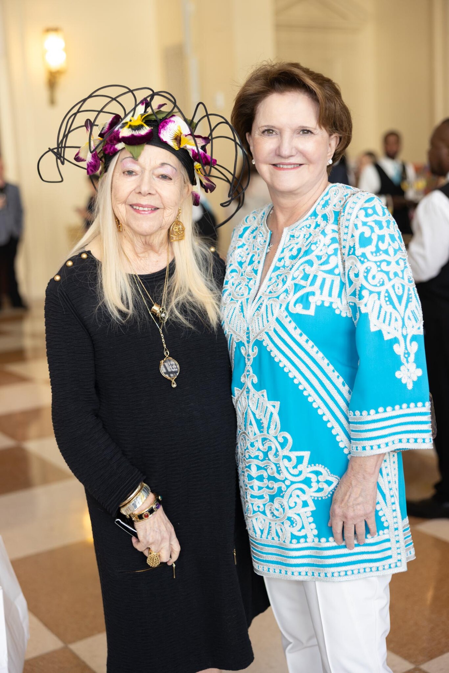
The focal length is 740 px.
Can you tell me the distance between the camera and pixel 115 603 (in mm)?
1607

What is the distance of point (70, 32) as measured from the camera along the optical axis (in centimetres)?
913

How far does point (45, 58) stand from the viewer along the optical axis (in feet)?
30.0

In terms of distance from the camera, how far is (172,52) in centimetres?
348

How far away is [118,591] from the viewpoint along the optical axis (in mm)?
1603

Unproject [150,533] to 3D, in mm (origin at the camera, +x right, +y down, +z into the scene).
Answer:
(-157, 417, 1553)

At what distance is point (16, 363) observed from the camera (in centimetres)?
612

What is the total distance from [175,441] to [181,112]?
28.6 inches

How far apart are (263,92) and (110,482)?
2.93 ft

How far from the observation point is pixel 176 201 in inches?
64.3

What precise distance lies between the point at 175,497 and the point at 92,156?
779 millimetres

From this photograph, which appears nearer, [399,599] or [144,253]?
[144,253]

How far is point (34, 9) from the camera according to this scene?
9.03m

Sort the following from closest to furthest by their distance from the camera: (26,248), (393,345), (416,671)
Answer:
(393,345) → (416,671) → (26,248)

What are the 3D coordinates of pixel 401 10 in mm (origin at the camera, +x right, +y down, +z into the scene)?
(2546, -4689, 10555)

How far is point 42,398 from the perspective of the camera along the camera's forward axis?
5.01 metres

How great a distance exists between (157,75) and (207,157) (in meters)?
7.85

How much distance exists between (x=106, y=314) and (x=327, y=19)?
9903 millimetres

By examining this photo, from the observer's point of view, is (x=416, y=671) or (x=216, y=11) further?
(x=216, y=11)

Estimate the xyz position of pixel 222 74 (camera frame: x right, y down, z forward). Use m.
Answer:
(-0.02, -2.81, 7.87)

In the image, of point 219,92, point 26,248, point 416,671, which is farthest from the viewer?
point 26,248

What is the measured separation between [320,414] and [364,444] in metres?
0.11

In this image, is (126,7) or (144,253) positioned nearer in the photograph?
(144,253)
